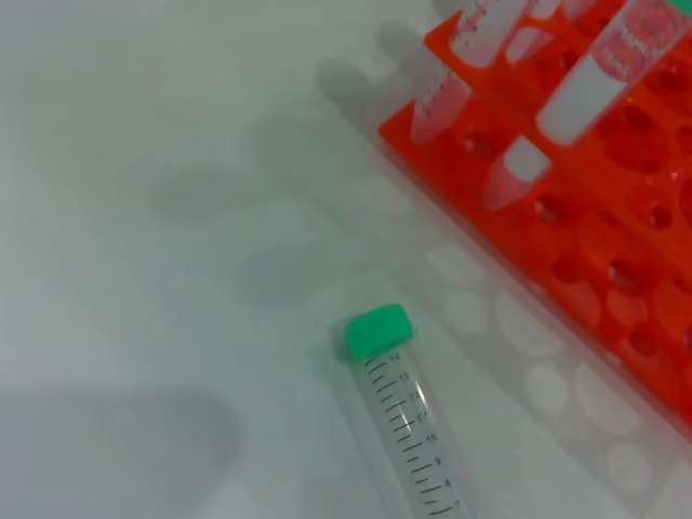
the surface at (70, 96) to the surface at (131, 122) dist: 0.020 meters
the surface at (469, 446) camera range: 0.203 meters
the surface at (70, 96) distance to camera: 0.216 meters
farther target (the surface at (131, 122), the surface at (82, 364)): the surface at (131, 122)
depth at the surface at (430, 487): 0.189 meters
